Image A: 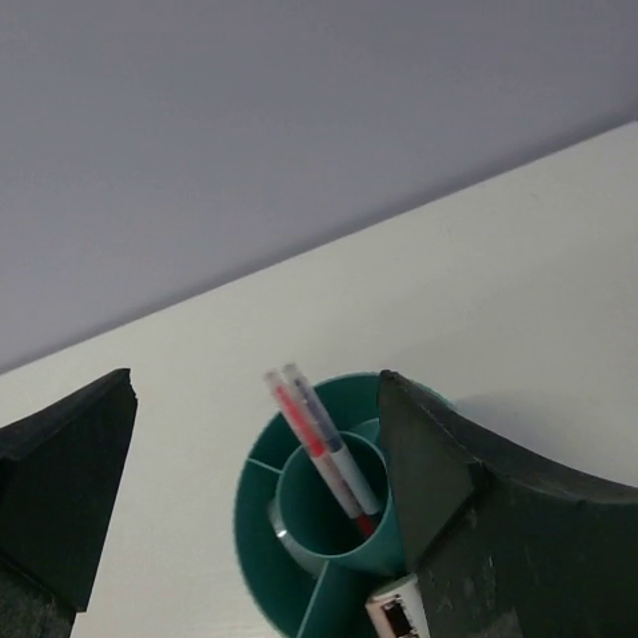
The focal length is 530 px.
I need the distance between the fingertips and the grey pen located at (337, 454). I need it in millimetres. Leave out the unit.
133
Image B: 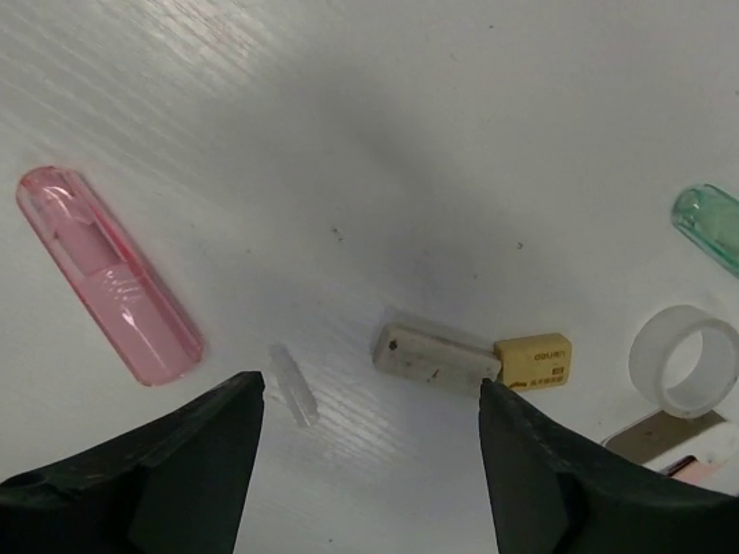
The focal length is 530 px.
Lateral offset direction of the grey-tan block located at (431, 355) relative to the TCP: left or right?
right
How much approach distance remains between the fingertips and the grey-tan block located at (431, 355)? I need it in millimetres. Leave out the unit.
52
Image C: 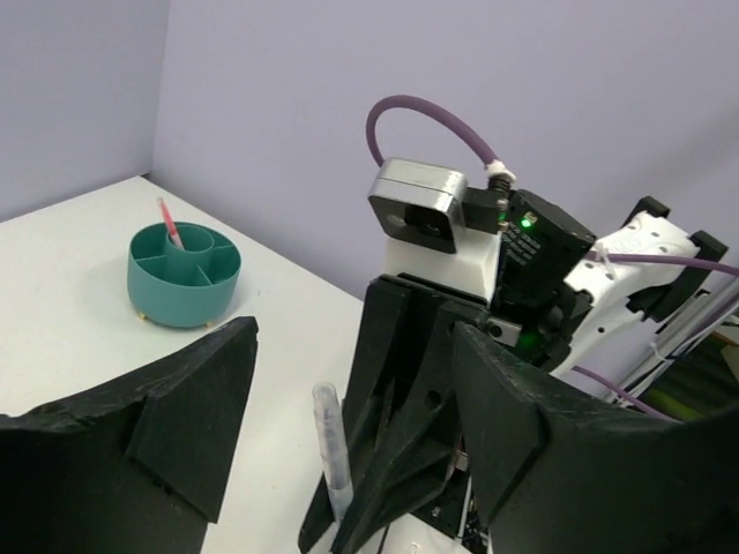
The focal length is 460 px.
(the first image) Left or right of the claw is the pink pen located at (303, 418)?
right
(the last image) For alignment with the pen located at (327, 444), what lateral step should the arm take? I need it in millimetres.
left by 10
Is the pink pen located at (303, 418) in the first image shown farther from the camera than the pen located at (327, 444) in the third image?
Yep.
